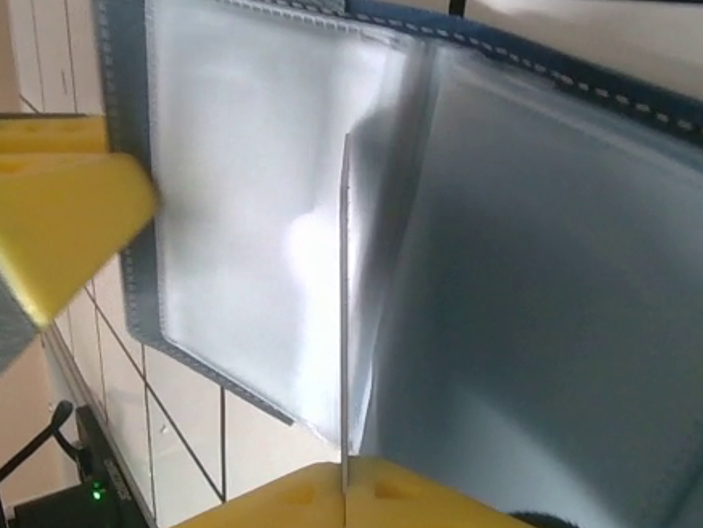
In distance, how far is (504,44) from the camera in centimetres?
9.9

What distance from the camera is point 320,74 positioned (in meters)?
0.116

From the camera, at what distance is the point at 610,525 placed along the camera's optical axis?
0.319 ft

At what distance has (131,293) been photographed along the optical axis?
0.554 ft

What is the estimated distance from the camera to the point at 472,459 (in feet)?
0.390

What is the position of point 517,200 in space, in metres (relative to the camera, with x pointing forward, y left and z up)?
(0.100, -0.026, 0.010)

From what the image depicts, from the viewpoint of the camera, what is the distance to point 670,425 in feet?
0.286

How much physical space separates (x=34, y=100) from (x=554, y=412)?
1.570 ft

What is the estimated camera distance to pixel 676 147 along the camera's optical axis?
81 millimetres

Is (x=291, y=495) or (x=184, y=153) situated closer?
(x=291, y=495)

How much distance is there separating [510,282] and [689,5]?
0.151 feet

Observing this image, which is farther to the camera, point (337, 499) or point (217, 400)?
point (217, 400)

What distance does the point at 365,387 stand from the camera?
0.459 feet

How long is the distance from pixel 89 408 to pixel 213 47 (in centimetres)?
44.2

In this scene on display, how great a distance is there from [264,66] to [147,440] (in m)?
0.289

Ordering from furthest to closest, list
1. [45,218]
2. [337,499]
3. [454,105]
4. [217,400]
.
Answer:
1. [217,400]
2. [45,218]
3. [454,105]
4. [337,499]

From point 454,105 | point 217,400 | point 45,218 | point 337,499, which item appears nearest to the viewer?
point 337,499

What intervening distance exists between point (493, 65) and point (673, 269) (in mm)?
41

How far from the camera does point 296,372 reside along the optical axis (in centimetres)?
14.7

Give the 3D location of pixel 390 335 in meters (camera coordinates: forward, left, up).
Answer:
(0.132, -0.008, -0.015)

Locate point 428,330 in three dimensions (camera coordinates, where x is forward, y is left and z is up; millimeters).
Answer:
(122, -15, -13)

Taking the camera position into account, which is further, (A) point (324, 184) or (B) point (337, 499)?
(A) point (324, 184)

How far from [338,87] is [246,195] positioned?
0.035 m
